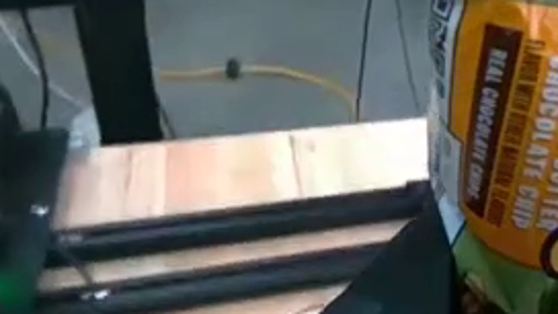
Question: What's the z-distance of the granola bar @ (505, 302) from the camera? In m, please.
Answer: 0.080 m.

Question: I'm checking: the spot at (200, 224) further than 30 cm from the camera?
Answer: Yes.

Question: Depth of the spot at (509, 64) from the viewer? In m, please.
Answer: 0.067 m.

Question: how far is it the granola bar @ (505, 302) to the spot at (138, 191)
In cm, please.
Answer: 52.4 cm.

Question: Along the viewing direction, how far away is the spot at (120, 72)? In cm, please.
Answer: 89.9 cm.

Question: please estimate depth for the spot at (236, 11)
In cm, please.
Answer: 264.9 cm.

